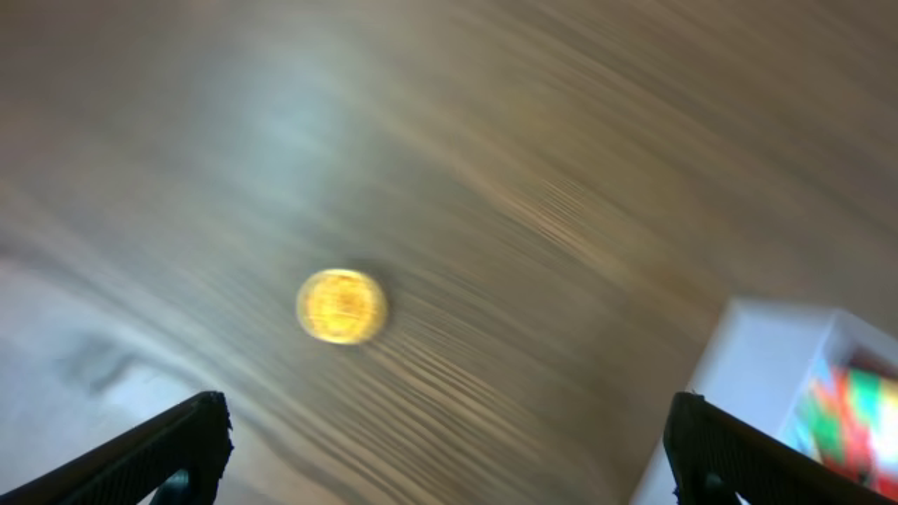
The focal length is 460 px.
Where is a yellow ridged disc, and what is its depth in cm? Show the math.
Pixel: (341, 303)
Opposite edges: (336, 343), (346, 269)
Apparent size = √((346 − 336)² + (343 − 269)²) = 75 px
True size ≈ 5.1 cm
Depth = focal length × true size ÷ apparent size = 460 × 5.1 ÷ 75 = 31.3 cm
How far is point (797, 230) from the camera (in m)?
0.367
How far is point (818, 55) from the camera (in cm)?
37.2
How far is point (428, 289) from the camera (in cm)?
34.0
